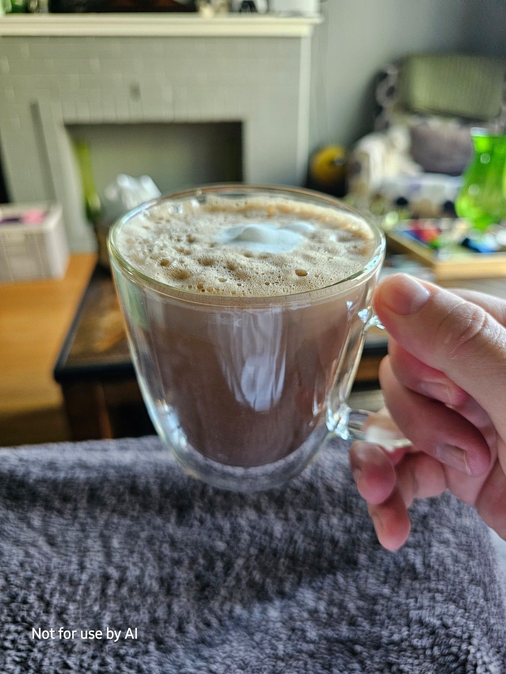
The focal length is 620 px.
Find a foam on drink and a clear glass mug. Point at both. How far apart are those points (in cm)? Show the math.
Foam on drink: at (245, 245), depth: about 20.6 cm
Clear glass mug: at (248, 362), depth: about 18.8 cm
Difference in the image plane: about 3.8 cm
Depth difference = 20.6 - 18.8 = 1.8 cm
Straight-line distance = sqrt(difference in the image plane^2 + depth difference^2) = sqrt(3.8^2 + 1.8^2) = 4.2 cm
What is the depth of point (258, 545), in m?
0.220
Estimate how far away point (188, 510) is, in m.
0.231
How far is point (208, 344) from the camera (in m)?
0.184
